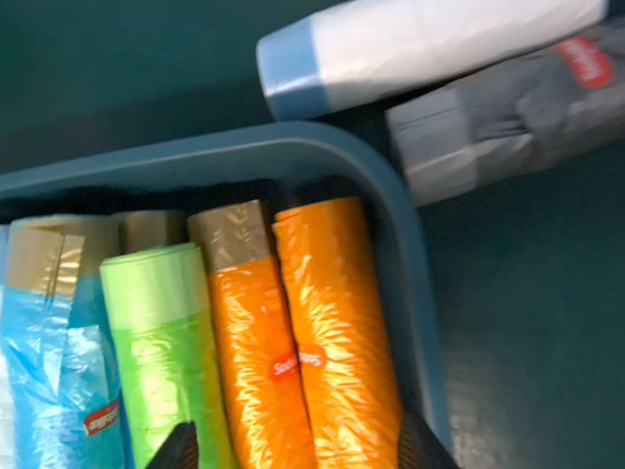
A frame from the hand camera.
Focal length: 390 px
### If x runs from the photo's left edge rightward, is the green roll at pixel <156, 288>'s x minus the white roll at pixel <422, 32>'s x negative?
Yes.

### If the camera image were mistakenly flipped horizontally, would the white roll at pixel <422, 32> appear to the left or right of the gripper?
Left.

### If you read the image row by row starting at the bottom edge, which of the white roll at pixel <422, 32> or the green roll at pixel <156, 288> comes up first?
The green roll.

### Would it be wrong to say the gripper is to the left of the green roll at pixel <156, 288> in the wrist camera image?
Yes.

